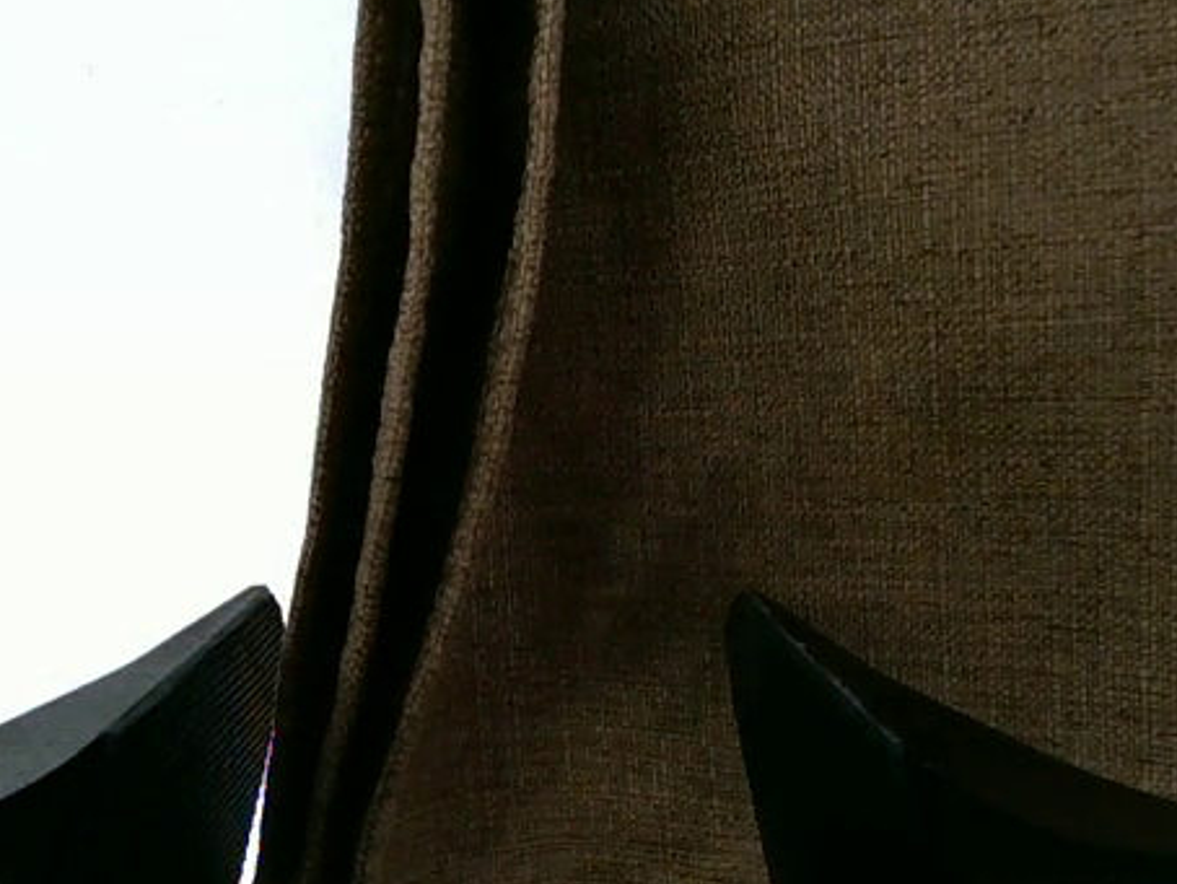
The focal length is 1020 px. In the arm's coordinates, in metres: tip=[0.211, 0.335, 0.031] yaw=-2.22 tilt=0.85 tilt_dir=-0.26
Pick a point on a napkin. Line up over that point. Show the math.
Napkin: at (825, 265)
Spot straight below the gripper: (513, 611)
Gap right in the image ≈ 0.043 m
Gap up in the image ≈ 0.051 m
Image right, in the arm's axes = (cos(yaw), sin(yaw)) = (cos(-2.22), sin(-2.22)) = (-0.605, -0.797)
Image up, in the arm's axes = (-sin(yaw), cos(yaw)) = (0.797, -0.605)
Move = gap right × image right + gap up × image up = 0.043 × (-0.605, -0.797) + 0.051 × (0.797, -0.605) = (0.015, -0.065) m
Goal = tip + move = (0.211, 0.335) + (0.015, -0.065) = (0.226, 0.270) m
Length of the move = √(0.015² + (-0.065)²) = 0.067 m
Lined up already (within 0.02 m)? 0.067 ≥ 0.02, so no
